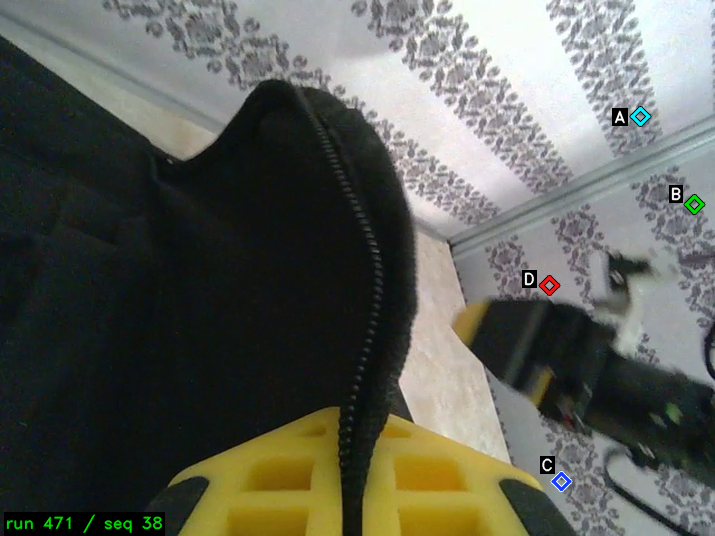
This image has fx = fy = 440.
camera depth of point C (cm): 71.6
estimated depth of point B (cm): 66.6
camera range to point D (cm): 78.5
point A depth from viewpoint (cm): 62.0
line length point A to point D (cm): 30.1
